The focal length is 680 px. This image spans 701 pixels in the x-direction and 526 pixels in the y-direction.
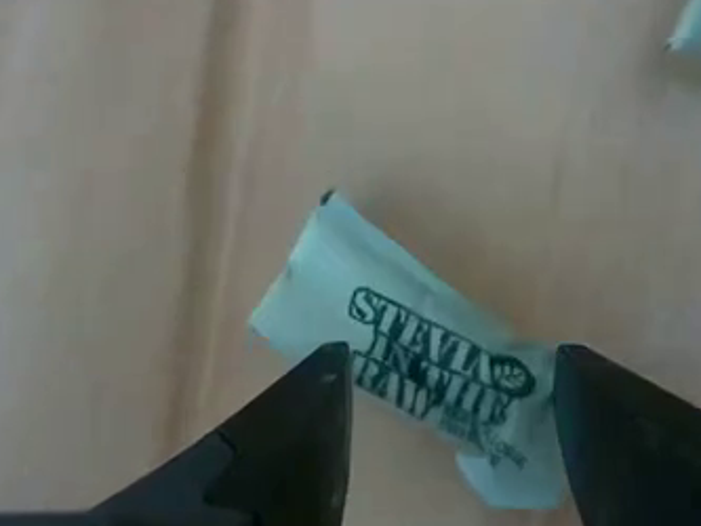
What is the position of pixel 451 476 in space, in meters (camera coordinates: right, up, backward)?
(0.017, -0.037, -0.116)

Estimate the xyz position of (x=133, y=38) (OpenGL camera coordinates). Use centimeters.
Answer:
(-3.7, 3.9, -12.0)

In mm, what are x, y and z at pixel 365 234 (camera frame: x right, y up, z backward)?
(3, 5, -113)

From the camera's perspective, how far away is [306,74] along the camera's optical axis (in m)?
0.117

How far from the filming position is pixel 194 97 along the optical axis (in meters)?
0.119

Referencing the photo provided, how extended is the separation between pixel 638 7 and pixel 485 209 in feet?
0.138

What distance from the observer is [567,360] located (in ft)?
0.323

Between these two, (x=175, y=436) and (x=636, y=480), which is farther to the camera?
(x=175, y=436)

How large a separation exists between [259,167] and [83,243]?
3.4cm

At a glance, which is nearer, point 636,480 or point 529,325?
point 636,480

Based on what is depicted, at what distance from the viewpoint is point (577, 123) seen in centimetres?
11.1

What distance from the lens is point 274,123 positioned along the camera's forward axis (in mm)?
117

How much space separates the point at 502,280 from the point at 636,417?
4.1 cm

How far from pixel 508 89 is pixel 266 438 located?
71 mm

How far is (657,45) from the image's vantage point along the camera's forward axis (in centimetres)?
10.9

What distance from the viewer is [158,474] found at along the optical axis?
6.6cm

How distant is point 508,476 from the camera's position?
108 mm

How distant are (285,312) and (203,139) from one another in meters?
0.033

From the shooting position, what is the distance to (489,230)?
4.48 inches

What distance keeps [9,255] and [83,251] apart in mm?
14
